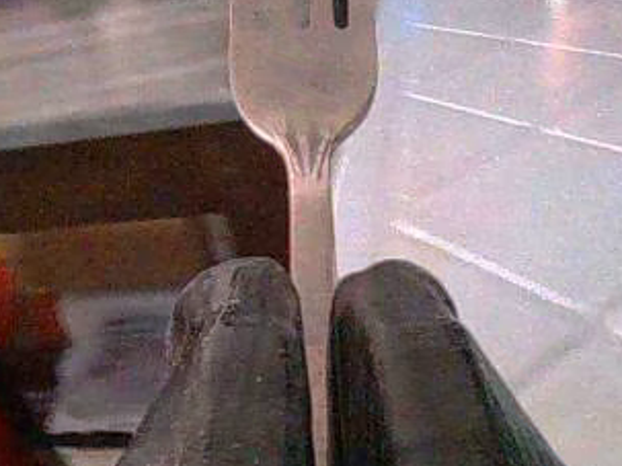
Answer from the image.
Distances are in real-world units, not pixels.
point-to-point distance point (471, 169)–point (487, 202): 3cm
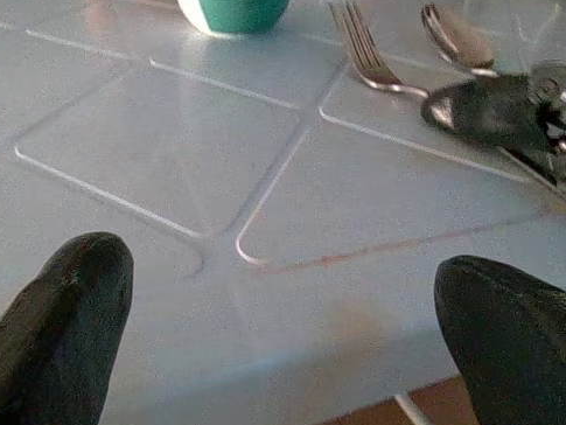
point-to-point distance point (26, 85)–point (116, 279): 19cm
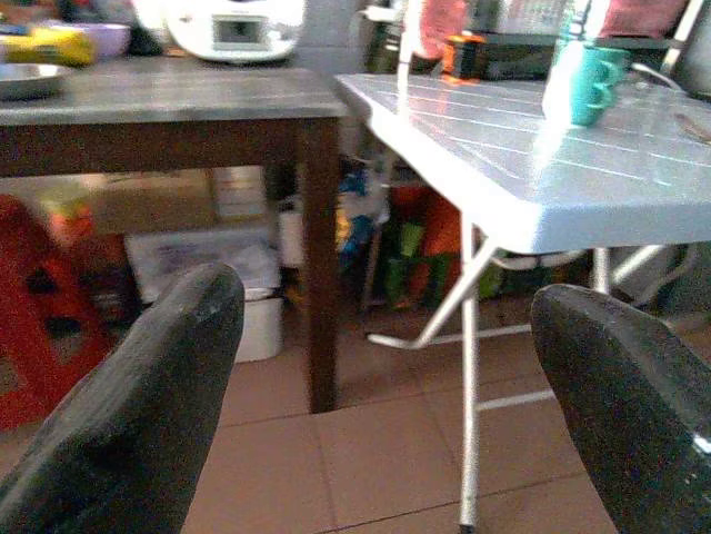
point-to-point distance point (232, 334)–point (119, 365): 3cm
